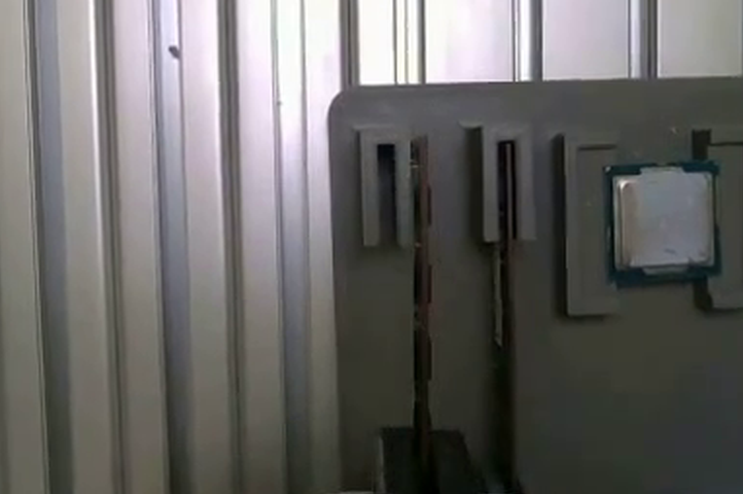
Q: 2 centimeters of clearance, enough for the square processor? Yes or no?
A: no
Q: Tell me the distance from the viewpoint to the grey parts tray. A rough figure will do.
A: 25 centimeters
Q: Give the depth of the square processor relative to the camera. A rough figure will do.
A: 24 centimeters
